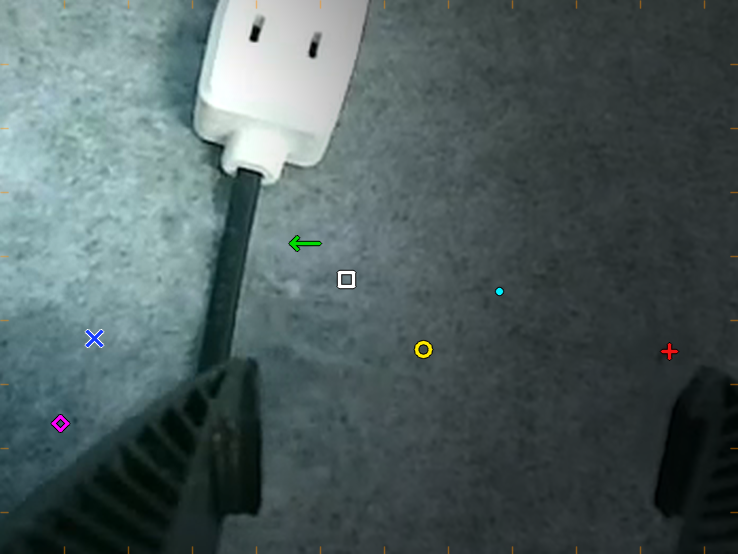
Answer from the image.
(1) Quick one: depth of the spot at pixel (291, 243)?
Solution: Around 19.4 cm.
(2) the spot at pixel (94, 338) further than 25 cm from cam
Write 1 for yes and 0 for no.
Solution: 0
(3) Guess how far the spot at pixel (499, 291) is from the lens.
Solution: 20.2 cm, roughly.
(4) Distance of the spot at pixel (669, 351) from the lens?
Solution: Roughly 20.7 cm.
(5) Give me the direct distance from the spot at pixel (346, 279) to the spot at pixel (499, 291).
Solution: Estimated: 3.3 cm.
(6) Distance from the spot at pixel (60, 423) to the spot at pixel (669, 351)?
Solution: Somewhere around 12.4 cm.
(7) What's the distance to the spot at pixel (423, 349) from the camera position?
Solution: 19.4 cm, roughly.
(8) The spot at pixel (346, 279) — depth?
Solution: 19.5 cm.
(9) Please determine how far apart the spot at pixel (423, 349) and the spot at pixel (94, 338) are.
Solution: Approximately 6.4 cm.
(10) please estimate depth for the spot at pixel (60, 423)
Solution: Approximately 17.1 cm.
